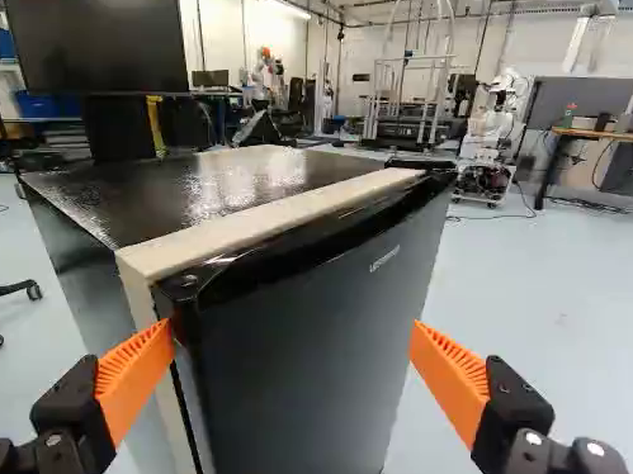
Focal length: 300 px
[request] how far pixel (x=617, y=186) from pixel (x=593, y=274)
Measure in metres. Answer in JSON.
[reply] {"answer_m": 1.92}
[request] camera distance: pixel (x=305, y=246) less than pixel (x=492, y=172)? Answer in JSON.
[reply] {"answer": true}
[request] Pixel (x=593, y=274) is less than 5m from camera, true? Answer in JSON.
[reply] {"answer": true}
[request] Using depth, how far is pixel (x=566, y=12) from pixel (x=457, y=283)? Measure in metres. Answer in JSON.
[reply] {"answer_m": 8.24}
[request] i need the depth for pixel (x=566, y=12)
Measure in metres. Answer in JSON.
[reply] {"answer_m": 6.76}
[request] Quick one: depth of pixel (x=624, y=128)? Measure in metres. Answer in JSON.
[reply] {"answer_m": 2.97}
